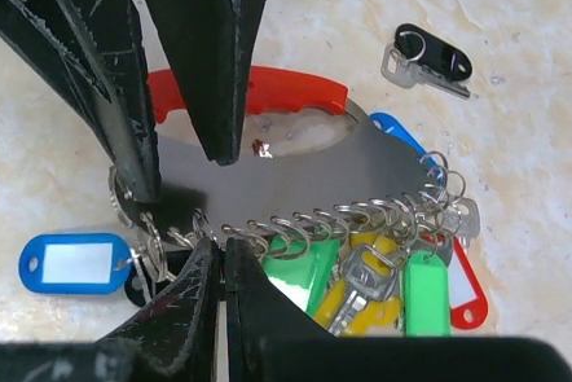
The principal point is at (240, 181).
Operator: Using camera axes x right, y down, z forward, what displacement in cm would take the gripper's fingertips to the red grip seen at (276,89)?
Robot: (2.0, -6.3, 8.9)
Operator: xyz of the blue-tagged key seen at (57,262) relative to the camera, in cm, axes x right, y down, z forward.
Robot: (-6.8, 3.0, 18.8)
